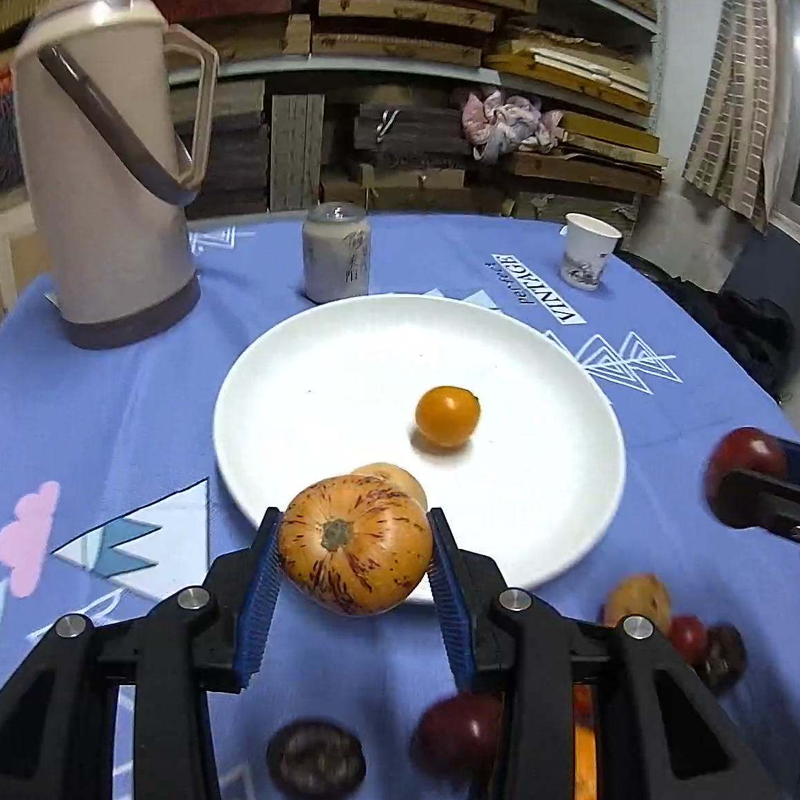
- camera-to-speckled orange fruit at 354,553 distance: 9.4 centimetres
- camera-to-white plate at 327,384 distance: 30.3 centimetres
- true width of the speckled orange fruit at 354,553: 3.8 centimetres
